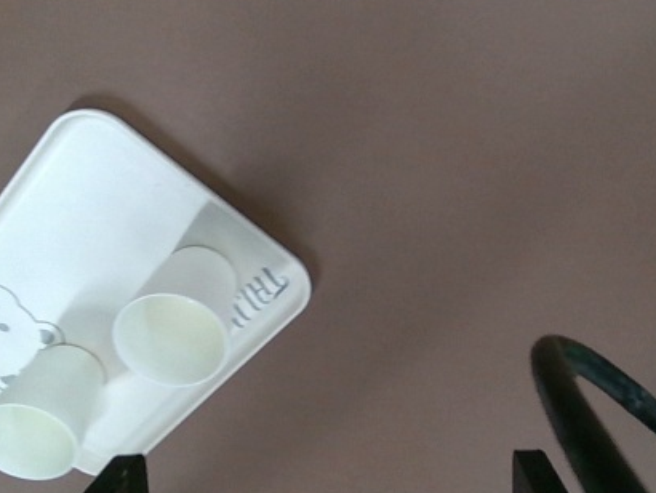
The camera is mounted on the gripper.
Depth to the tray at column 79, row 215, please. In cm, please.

roughly 46.3 cm

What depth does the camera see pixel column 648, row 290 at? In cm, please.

roughly 47.1 cm

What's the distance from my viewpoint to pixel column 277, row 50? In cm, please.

roughly 39.9 cm

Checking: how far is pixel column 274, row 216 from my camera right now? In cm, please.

roughly 45.8 cm

